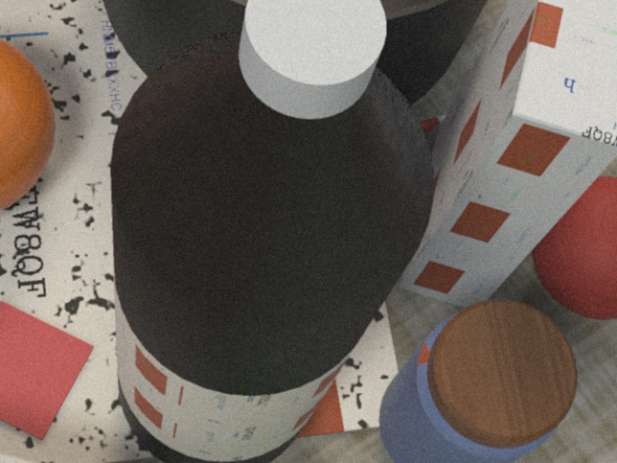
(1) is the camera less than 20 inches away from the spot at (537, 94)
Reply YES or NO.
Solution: YES.
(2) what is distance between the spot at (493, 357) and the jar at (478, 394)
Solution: 0.6 inches.
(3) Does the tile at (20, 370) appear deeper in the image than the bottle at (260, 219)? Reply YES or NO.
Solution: YES.
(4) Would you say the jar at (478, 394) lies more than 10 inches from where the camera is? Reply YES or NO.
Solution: YES.
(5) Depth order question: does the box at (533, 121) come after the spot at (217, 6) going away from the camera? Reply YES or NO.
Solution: NO.
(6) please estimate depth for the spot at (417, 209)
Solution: 12.7 inches.
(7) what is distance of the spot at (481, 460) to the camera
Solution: 18.5 inches.
